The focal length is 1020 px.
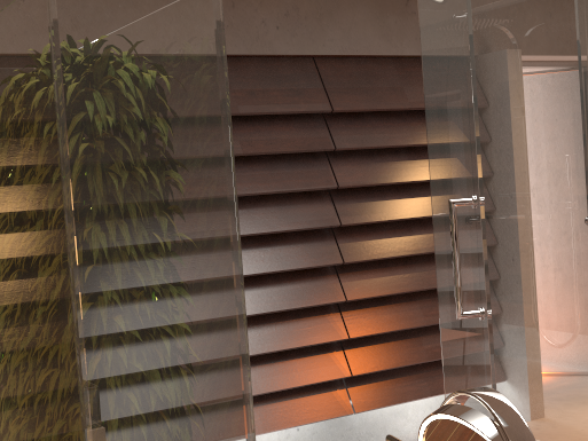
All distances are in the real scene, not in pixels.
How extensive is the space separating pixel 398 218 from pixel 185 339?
10.6 feet

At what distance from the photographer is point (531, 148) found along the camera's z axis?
4.32 m

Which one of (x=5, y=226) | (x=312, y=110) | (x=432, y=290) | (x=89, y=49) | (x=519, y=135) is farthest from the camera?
(x=432, y=290)

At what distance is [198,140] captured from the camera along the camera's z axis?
2102mm

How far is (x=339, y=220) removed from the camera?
5069mm

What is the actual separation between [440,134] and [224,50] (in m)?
1.79

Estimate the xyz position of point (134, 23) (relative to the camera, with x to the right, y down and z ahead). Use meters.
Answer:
(-0.31, -0.39, 2.04)

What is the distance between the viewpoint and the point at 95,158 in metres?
2.01

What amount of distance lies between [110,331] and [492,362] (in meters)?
1.59

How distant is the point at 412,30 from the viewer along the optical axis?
5.34m

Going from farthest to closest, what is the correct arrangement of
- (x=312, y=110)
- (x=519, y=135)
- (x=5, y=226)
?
(x=312, y=110) → (x=519, y=135) → (x=5, y=226)

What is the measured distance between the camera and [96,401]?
2.01 meters

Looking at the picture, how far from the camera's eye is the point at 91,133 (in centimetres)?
200

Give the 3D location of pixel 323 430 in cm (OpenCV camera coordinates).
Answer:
(15, 107, 521)

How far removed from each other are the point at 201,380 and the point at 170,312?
0.52ft

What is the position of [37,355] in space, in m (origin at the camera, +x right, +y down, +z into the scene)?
(-0.56, 0.30, 2.28)

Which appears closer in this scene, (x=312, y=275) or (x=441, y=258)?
(x=441, y=258)

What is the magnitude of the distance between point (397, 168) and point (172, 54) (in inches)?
129

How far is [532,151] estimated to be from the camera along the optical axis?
14.2 ft

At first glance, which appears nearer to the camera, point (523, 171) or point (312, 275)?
point (523, 171)

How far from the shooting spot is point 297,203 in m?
5.02

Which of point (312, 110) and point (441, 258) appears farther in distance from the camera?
point (312, 110)

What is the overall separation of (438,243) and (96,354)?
2208 mm
